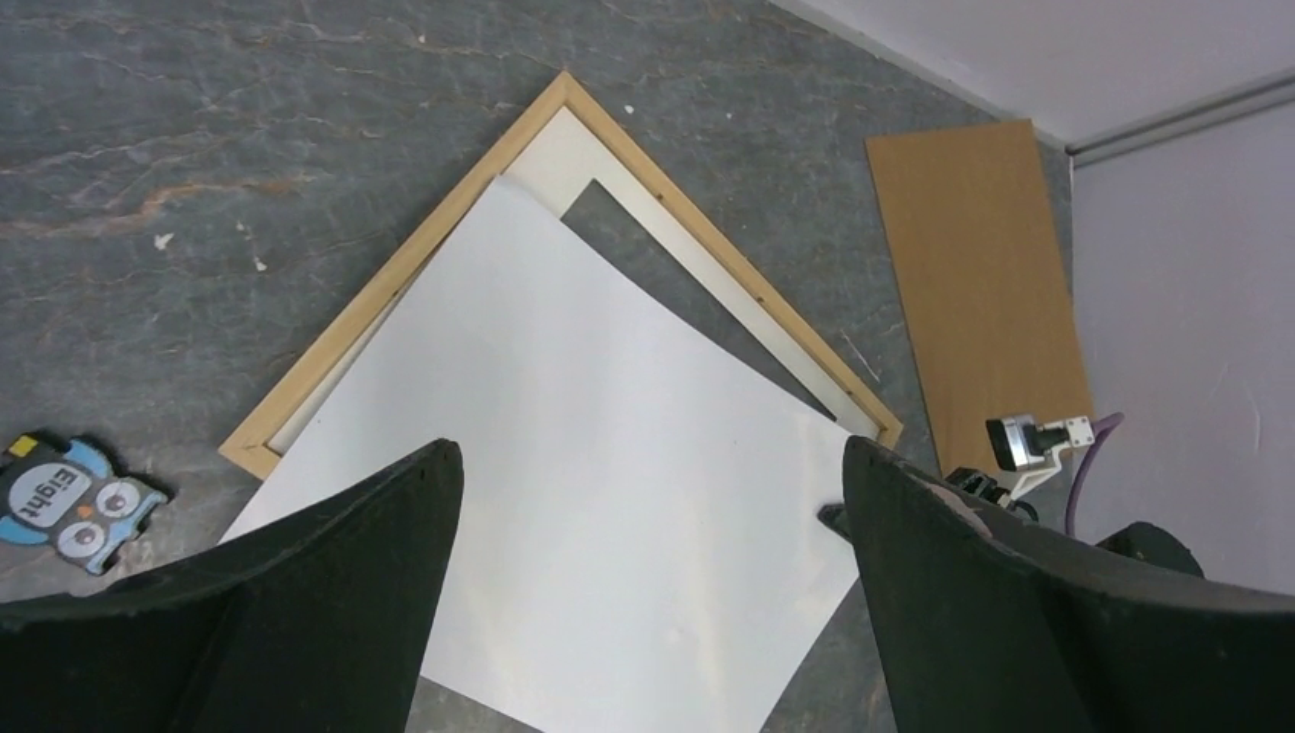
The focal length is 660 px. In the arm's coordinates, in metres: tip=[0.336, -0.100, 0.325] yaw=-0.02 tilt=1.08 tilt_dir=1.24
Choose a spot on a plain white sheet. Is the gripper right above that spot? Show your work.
Plain white sheet: at (649, 579)
Going straight down, the gripper lands at: (409, 446)
Offset right in the image: about 0.177 m
Offset up in the image: about -0.101 m
Image right, in the arm's axes = (cos(yaw), sin(yaw)) = (cos(-0.02), sin(-0.02)) = (1.000, -0.020)
Image up, in the arm's axes = (-sin(yaw), cos(yaw)) = (0.020, 1.000)
Move = offset right * image right + offset up * image up = 0.177 * (1.000, -0.020) + (-0.101) * (0.020, 1.000) = (0.175, -0.105) m
Target = tip + move = (0.336, -0.100) + (0.175, -0.105) = (0.511, -0.205) m
Distance to move = sqrt(0.175^2 + (-0.105)^2) = 0.204 m
Lined up (within 0.02 m)? 0.204 >= 0.02, so no
